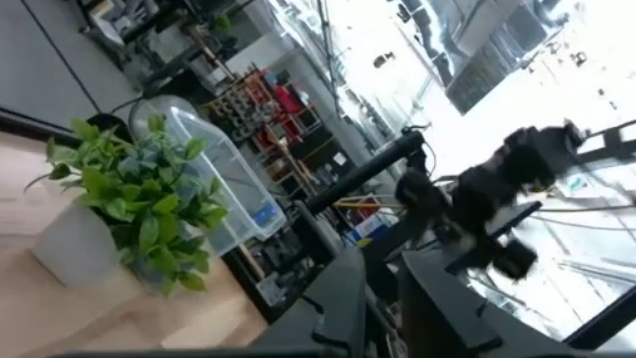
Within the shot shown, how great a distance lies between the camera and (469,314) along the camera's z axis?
6.8cm

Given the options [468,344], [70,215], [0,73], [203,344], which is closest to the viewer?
[468,344]

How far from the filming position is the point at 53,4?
10.098ft

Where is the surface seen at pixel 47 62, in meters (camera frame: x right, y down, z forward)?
(-1.535, -0.662, 2.450)

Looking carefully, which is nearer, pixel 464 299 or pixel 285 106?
pixel 464 299

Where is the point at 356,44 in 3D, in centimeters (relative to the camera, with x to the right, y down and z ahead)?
(41.1, -137.9, 421.5)

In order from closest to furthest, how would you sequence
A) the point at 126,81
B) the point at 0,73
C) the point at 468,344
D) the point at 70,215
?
the point at 468,344, the point at 70,215, the point at 0,73, the point at 126,81

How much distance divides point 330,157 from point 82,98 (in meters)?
2.295

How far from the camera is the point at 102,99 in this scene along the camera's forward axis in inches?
108.14

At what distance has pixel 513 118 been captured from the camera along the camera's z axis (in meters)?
3.308

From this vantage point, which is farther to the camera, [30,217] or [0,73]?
[0,73]

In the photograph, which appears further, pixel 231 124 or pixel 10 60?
pixel 231 124

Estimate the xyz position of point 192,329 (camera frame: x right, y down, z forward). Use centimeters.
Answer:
(-15.1, 18.3, 49.8)

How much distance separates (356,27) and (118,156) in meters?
4.176

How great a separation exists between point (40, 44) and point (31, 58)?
246mm

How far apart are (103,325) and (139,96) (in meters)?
3.358

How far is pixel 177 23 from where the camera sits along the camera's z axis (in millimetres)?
3750

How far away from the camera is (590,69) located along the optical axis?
2.582 metres

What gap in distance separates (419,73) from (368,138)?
840 mm

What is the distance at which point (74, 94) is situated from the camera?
2487 mm

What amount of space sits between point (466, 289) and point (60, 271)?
386 millimetres

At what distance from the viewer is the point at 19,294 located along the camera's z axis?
1.086 ft

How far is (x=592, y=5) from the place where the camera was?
7.566 ft
